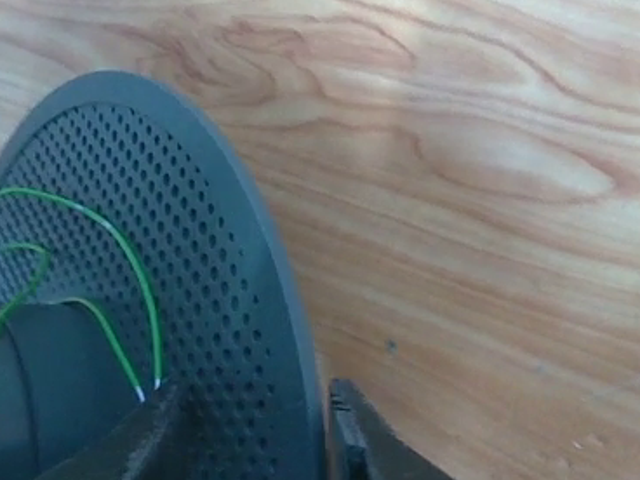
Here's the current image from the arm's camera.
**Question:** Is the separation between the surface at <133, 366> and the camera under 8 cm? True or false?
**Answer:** false

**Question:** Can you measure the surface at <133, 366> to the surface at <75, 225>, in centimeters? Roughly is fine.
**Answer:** roughly 4 cm

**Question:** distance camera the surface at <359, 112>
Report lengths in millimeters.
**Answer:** roughly 182 mm

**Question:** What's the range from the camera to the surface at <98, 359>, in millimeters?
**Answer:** roughly 175 mm

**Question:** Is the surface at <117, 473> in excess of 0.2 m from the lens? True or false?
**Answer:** false

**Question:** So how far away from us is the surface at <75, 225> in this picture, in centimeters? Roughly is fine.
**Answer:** roughly 19 cm

